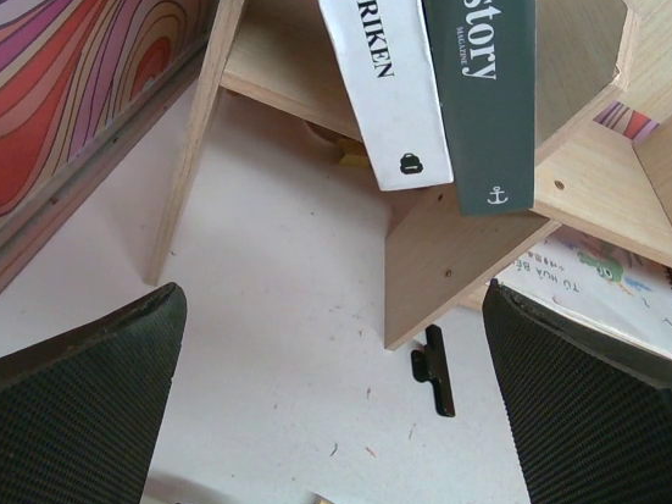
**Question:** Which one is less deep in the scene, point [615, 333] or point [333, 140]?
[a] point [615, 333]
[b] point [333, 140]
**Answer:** [a] point [615, 333]

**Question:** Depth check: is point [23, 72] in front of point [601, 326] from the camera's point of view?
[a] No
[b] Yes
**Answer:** [b] Yes

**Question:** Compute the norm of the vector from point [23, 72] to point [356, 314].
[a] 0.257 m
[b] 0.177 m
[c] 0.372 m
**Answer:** [c] 0.372 m

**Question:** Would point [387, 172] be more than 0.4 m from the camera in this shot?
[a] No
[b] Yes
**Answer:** [a] No

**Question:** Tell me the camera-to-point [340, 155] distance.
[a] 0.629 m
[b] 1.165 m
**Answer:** [a] 0.629 m

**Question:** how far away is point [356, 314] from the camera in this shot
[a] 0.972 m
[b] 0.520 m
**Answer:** [b] 0.520 m

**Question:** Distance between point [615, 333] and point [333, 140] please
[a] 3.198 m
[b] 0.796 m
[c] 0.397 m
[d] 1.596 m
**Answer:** [c] 0.397 m

